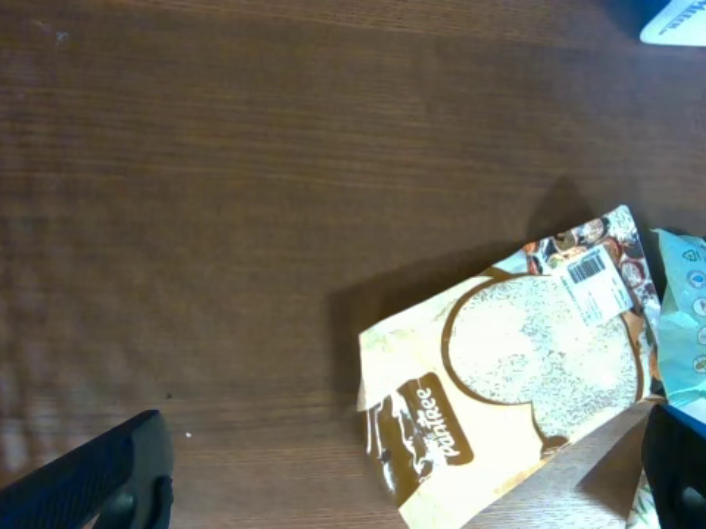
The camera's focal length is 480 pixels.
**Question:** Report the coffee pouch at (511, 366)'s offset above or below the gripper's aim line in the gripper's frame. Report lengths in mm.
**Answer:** 132 down

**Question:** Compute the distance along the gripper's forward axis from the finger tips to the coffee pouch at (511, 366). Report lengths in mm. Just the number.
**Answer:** 191

